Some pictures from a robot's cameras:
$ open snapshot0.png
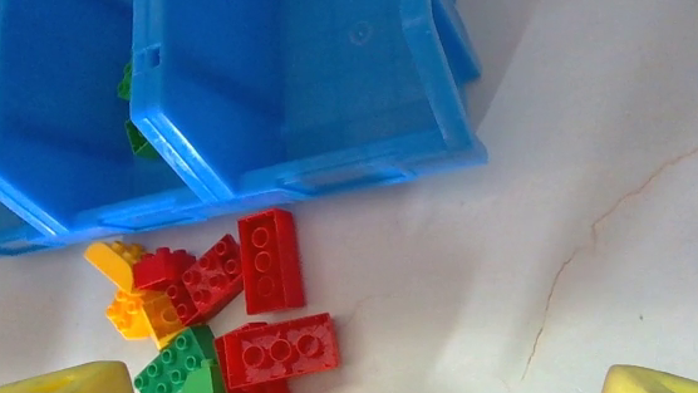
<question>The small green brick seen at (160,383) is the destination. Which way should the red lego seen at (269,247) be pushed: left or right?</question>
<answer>left</answer>
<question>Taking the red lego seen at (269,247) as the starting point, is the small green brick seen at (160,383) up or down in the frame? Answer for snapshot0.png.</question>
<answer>down</answer>
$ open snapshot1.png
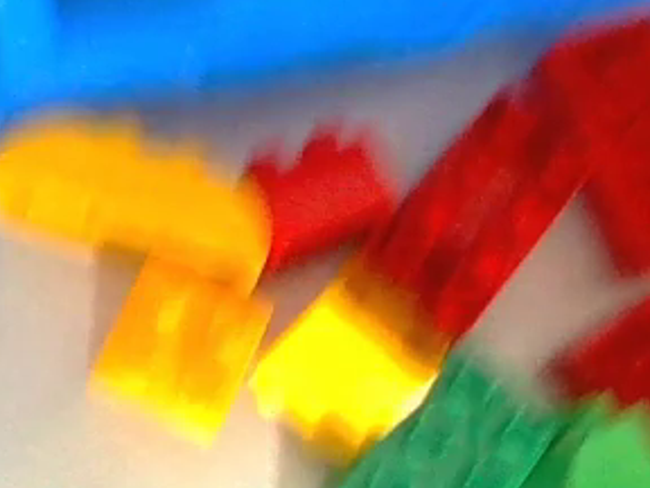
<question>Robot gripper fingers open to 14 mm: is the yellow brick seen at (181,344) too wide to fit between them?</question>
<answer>yes</answer>
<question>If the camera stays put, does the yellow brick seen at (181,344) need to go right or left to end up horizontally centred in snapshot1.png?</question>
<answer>right</answer>
